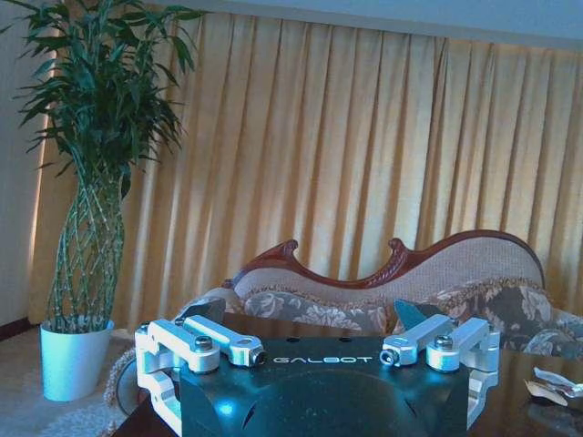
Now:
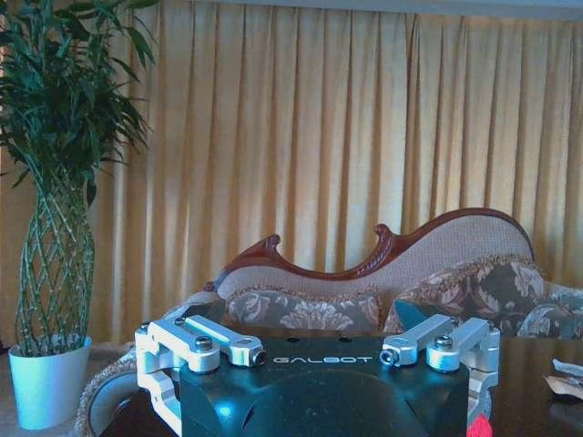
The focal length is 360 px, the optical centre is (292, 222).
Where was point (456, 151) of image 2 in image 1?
[476, 173]
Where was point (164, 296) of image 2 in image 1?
[181, 290]
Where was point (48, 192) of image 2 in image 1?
[89, 183]
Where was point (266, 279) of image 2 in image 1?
[281, 281]
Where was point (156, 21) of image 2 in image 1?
[197, 31]
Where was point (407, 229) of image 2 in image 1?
[421, 246]
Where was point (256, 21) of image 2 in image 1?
[291, 36]
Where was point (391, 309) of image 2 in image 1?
[397, 318]
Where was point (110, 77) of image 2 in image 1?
[153, 81]
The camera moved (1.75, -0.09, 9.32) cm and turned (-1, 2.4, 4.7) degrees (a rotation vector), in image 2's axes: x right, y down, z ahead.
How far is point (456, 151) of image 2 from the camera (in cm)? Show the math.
Same point in image 1: (476, 173)
Lens distortion: small
Without the rotation = (476, 173) rotated by (1, -2.4, -4.7) degrees = (453, 154)
Disparity in x = 453 - 456 = -3 px, too small to triangulate
Estimated depth ≈ 242.2 cm
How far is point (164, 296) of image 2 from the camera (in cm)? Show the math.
Same point in image 1: (181, 290)
Lens distortion: small
Without the rotation = (181, 290) rotated by (1, -2.4, -4.7) degrees = (170, 294)
Disparity in x = 170 - 164 = 6 px, too small to triangulate
Estimated depth ≈ 238.8 cm
